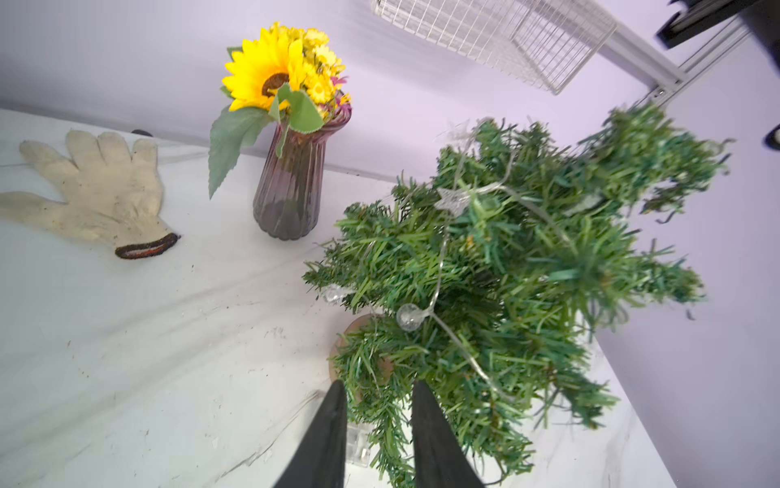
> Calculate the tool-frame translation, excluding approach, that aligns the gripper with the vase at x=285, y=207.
left by 140 millimetres, down by 50 millimetres
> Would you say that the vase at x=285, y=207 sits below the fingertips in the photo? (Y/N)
N
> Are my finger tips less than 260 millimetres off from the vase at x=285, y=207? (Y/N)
N
